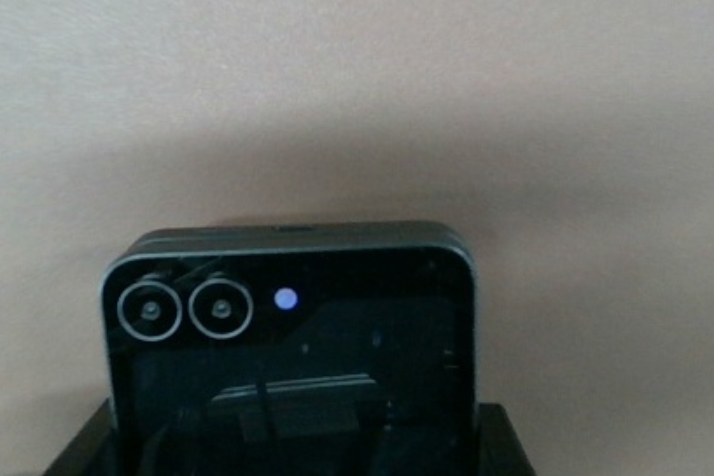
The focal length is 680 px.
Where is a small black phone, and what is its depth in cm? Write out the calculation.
Location: (293, 363)
Opposite edges: (114, 406), (474, 401)
Size in pixels = sqrt((474 - 114)^2 + (406 - 401)^2) = 360 px
Real size: about 7.0 cm
Distance = focal length * real size / size in pixels = 680 * 7.0 / 360 = 13.2 cm
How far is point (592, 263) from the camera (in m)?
0.175
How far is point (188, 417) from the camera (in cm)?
13.0
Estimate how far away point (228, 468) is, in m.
0.131
